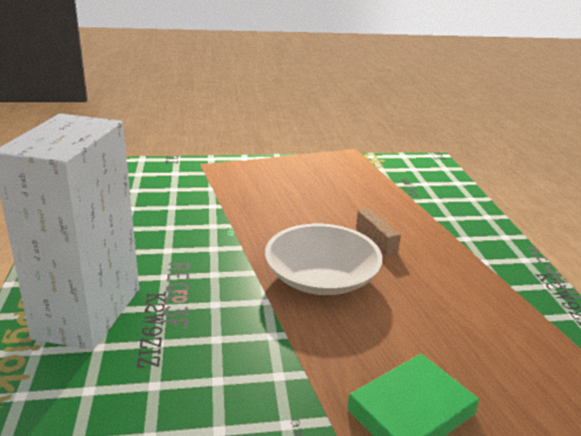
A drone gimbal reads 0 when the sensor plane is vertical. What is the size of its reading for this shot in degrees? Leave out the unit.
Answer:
29
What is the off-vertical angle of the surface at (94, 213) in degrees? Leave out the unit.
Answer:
0
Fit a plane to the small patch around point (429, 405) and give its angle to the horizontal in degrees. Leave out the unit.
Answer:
0
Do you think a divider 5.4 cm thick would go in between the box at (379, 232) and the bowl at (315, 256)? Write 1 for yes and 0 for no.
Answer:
0
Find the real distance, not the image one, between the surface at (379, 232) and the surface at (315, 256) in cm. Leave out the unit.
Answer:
7.7
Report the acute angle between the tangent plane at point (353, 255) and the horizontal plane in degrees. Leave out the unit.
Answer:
40
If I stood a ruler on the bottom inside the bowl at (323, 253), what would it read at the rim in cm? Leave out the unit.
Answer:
2.6
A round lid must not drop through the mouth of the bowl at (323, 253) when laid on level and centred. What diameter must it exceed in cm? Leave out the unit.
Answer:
10.7
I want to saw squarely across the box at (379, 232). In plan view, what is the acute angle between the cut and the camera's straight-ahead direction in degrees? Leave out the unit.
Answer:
65
